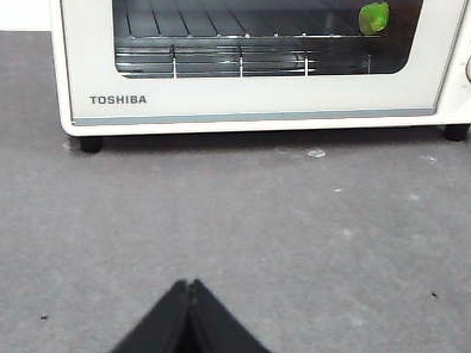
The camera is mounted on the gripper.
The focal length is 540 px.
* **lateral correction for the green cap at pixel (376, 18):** right
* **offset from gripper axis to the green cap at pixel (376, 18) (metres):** right 0.137; up 0.049
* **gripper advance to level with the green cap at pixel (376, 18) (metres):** 0.314
